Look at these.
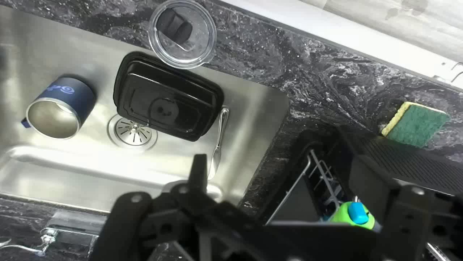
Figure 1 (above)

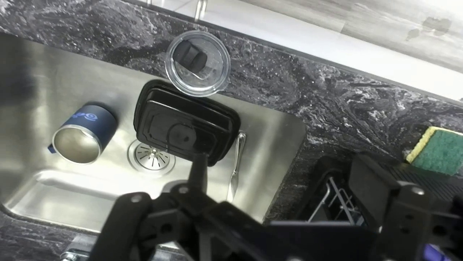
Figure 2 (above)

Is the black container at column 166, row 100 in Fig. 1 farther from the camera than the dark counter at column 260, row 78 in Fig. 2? Yep.
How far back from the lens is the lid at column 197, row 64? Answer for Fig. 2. 378 mm.
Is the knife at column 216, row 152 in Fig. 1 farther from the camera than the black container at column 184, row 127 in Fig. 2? Yep.
